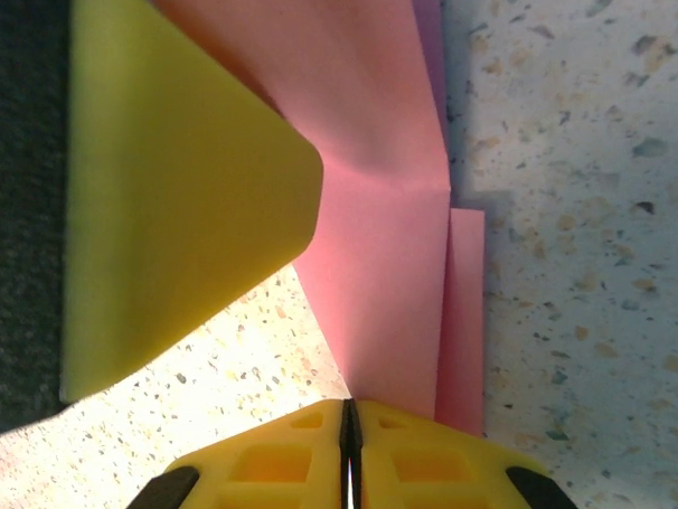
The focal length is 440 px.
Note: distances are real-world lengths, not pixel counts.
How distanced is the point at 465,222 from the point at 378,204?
0.054 ft

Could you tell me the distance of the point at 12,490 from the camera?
0.732 feet

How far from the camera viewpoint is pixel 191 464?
0.063 metres

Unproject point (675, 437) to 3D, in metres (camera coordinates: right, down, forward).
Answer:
(0.053, 0.029, 0.068)

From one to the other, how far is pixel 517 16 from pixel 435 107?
17mm

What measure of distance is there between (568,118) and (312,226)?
0.041m

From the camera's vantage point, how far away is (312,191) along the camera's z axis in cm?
6.4

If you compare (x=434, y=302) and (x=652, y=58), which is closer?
(x=652, y=58)

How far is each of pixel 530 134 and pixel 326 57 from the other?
3.6 centimetres

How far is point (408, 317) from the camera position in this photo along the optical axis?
0.265 feet

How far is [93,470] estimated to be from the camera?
0.172 m

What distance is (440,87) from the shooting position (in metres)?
0.069

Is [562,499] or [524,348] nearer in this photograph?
[562,499]

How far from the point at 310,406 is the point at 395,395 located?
0.017 metres

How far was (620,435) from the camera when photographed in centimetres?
7.2

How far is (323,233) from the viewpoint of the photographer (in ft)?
0.286

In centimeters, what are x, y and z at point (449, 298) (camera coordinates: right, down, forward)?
(1.9, 0.8, 7.6)

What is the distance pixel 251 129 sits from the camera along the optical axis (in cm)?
4.8

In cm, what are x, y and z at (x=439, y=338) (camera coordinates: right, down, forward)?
(1.8, 1.5, 7.9)

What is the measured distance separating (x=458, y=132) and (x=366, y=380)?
0.051m
